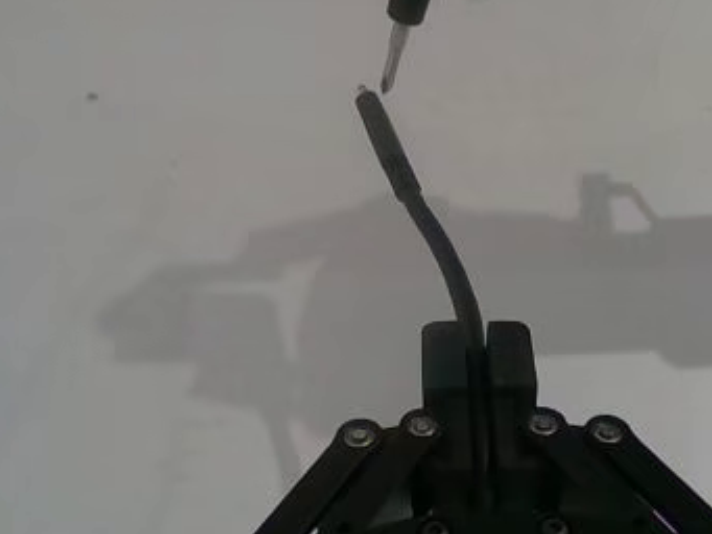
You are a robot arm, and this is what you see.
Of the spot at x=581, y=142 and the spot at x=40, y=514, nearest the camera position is the spot at x=40, y=514.
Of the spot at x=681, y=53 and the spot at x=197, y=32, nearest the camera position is the spot at x=681, y=53.
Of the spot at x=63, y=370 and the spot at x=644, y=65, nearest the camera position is the spot at x=63, y=370.
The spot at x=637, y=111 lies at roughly 372mm from the camera.
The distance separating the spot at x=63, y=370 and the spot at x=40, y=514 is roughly 58mm.
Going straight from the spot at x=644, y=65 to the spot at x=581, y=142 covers 66mm.
